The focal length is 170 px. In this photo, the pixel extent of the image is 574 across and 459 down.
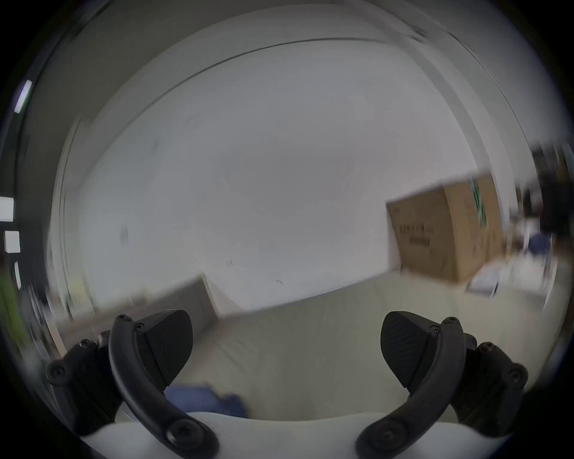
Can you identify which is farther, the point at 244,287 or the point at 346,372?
the point at 244,287

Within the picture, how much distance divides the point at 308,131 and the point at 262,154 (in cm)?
41.3

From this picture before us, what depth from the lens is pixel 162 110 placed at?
1.370m

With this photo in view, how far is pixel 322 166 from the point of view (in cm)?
117.8

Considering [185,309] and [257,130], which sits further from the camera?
[257,130]

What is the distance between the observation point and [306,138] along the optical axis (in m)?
1.191

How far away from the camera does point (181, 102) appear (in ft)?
4.395

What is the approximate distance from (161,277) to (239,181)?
1198 mm

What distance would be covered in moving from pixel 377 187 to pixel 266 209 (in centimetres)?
84.3

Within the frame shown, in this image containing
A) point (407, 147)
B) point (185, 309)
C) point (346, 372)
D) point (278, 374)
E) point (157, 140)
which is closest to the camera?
point (346, 372)

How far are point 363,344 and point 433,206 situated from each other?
0.686 meters

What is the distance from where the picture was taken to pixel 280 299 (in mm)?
1195

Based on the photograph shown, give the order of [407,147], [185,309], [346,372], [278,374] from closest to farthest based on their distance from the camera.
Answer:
[346,372]
[278,374]
[185,309]
[407,147]

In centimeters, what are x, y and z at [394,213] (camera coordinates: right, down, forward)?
(75.4, -11.8, 104.5)

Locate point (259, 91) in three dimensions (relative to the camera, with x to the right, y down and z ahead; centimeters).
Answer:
(-26.1, -131.4, 123.9)

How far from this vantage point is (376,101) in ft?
3.697

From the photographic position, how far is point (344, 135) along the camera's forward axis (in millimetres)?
1160

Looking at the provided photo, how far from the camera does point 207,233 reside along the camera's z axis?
126.4 centimetres

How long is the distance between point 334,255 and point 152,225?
66.41 inches

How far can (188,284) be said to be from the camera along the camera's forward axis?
101.8cm

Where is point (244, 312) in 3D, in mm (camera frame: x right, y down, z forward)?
(-328, 636, 1194)

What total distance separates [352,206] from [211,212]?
1.080 m
